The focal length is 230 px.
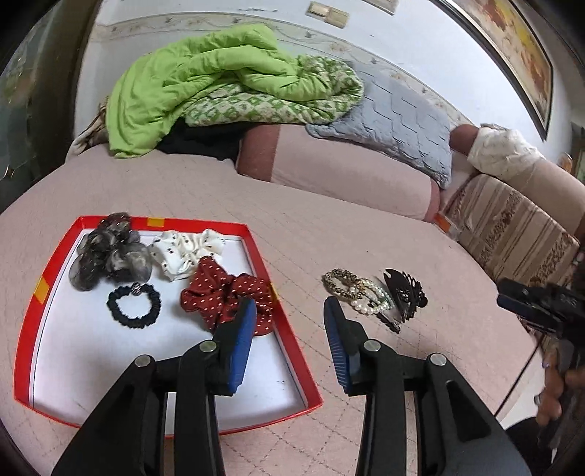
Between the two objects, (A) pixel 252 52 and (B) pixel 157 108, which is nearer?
(B) pixel 157 108

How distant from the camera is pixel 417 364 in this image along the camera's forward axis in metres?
0.064

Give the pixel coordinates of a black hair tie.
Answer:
[134,302]

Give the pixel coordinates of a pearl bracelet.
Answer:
(369, 300)

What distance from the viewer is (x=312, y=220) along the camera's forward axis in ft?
1.583

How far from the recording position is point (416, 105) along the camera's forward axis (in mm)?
685

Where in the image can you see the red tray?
[35, 304]

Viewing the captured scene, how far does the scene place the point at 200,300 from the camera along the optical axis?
0.591ft

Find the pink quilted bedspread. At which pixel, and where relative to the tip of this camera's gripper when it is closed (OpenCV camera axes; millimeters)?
[329,234], offset (79, -54, 319)

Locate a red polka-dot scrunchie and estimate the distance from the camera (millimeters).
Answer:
(227, 297), 203 millimeters

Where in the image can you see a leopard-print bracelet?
(338, 284)

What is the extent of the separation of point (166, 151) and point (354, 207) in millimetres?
580

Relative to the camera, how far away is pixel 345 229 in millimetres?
497

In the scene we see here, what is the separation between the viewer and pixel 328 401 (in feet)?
0.556

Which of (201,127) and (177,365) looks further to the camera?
(201,127)

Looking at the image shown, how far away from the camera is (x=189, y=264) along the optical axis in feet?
0.722

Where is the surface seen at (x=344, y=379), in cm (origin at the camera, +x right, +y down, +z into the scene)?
(1.9, 4.8, 6.8)

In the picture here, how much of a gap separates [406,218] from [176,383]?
0.847 metres

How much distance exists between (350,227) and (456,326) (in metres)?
0.329

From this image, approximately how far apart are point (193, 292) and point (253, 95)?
2.018 ft

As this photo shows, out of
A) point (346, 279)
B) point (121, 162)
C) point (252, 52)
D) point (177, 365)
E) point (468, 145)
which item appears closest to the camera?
point (177, 365)

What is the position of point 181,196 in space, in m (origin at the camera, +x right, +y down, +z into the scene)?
(-0.214, -0.093, 0.395)

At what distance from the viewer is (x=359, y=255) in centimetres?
42.1
